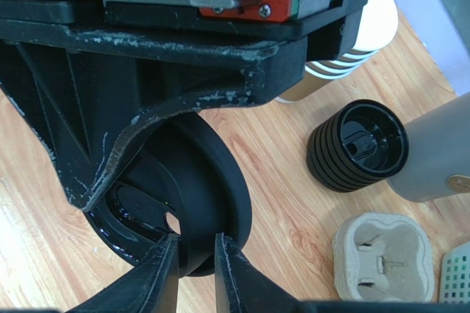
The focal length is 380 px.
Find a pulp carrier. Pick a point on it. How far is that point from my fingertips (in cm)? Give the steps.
Where the fingertips would meet: pixel (193, 243), depth: about 14.9 cm
Pulp carrier: pixel (387, 259), depth: about 43.2 cm
Ahead = object depth - fingertip depth = 43.2 - 14.9 = 28.3 cm
Right of the fingertips: about 22.1 cm
Down from the fingertips: about 5.1 cm
Total distance = sqrt(ahead^2 + right^2 + down^2) = sqrt(28.3^2 + 22.1^2 + 5.1^2) = 36.3 cm
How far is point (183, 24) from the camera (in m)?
0.080
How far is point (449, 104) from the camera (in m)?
0.410
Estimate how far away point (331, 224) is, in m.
0.458
